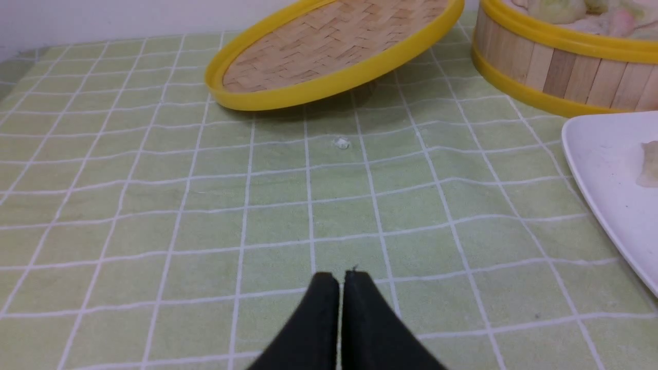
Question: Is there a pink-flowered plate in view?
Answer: no

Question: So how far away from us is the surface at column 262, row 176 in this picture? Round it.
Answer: roughly 37 cm

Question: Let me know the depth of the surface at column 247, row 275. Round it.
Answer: roughly 30 cm

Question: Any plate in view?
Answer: yes

